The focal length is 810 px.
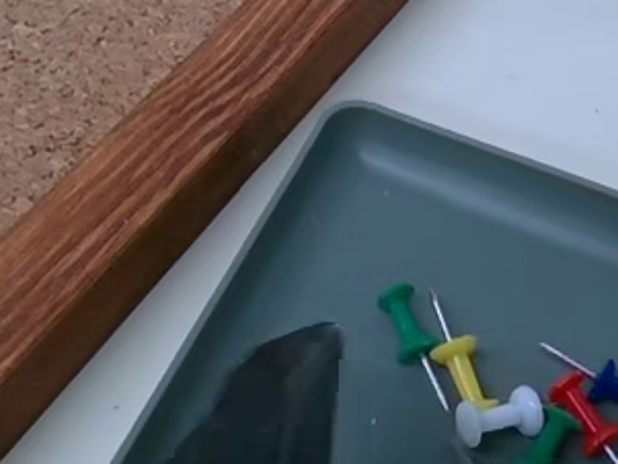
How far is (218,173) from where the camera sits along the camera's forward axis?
0.148 m

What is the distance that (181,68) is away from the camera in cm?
15.5

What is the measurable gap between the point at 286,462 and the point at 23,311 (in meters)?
0.073

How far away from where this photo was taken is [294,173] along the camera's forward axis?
0.476ft

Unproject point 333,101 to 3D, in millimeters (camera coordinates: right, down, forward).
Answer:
(5, -26, 165)

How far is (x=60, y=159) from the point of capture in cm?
14.8

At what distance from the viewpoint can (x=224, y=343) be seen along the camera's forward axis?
5.31 inches

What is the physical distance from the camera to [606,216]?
146 millimetres

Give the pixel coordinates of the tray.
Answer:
[337,200]

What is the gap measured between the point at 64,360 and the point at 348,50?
81 mm

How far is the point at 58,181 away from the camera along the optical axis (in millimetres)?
145

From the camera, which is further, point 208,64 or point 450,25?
point 450,25

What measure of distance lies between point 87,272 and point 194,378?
24mm

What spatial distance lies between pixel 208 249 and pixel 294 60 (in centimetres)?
3.9

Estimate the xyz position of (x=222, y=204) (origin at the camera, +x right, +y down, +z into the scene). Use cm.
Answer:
(-1.5, -0.5, 15.1)

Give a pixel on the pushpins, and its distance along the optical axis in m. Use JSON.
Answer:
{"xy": [520, 417], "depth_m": 0.129}

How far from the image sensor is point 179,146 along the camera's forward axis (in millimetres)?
145

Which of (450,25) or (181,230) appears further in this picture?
(450,25)
